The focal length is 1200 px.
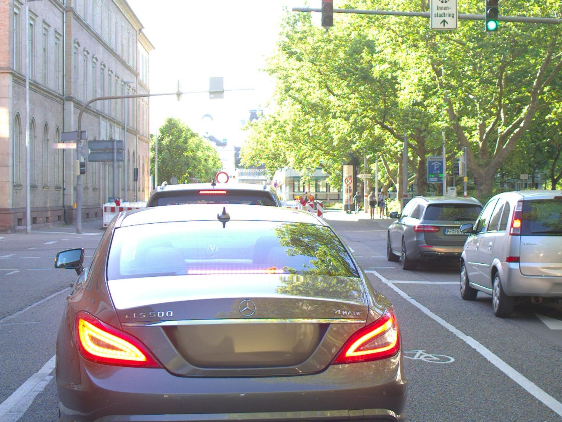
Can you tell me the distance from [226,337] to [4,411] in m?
3.51

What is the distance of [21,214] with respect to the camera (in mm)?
44139

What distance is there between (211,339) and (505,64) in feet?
147

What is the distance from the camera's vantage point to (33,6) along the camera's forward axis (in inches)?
1837

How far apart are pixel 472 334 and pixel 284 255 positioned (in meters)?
6.97

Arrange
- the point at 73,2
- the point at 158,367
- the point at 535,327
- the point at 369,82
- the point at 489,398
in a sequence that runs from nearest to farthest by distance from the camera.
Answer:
the point at 158,367 → the point at 489,398 → the point at 535,327 → the point at 73,2 → the point at 369,82

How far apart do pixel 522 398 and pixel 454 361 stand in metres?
1.96

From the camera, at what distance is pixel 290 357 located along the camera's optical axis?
225 inches

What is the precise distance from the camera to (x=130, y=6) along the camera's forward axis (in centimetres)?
7583

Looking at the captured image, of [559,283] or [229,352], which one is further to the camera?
[559,283]

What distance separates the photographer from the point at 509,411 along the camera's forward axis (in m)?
8.52

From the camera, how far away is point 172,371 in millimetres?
5668

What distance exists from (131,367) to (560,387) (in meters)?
5.02

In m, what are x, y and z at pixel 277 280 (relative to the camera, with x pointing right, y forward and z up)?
(-0.02, 6.18, -0.35)

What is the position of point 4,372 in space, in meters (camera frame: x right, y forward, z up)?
(-2.39, 10.37, -1.39)

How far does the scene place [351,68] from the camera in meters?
66.8

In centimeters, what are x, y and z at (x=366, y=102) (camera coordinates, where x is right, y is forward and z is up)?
(507, 7099, 633)

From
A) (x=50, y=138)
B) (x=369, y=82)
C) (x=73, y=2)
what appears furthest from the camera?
(x=369, y=82)

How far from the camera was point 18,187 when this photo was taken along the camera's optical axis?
145ft

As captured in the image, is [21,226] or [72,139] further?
[72,139]

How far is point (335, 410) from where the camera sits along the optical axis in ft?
18.5

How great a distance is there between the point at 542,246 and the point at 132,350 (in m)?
9.50

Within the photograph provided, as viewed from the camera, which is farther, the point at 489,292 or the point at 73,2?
the point at 73,2
